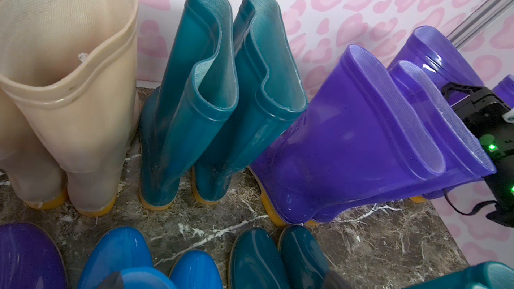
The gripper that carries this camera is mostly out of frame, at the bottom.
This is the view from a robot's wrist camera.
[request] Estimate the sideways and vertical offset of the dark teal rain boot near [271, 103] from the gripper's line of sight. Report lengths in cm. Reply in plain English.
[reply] 4.0 centimeters to the right and 2.9 centimeters up, roughly.
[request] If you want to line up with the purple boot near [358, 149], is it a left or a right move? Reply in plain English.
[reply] For the purple boot near [358, 149], it's right.
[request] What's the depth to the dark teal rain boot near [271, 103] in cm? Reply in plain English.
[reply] Its depth is about 19.4 centimeters.
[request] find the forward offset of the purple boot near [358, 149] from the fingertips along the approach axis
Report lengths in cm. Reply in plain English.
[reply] Estimated 18.5 centimeters.
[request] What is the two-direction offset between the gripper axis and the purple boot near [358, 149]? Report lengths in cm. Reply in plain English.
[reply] To center the purple boot near [358, 149] on the tool axis, the gripper moves 15.8 centimeters to the right and 4.1 centimeters down.
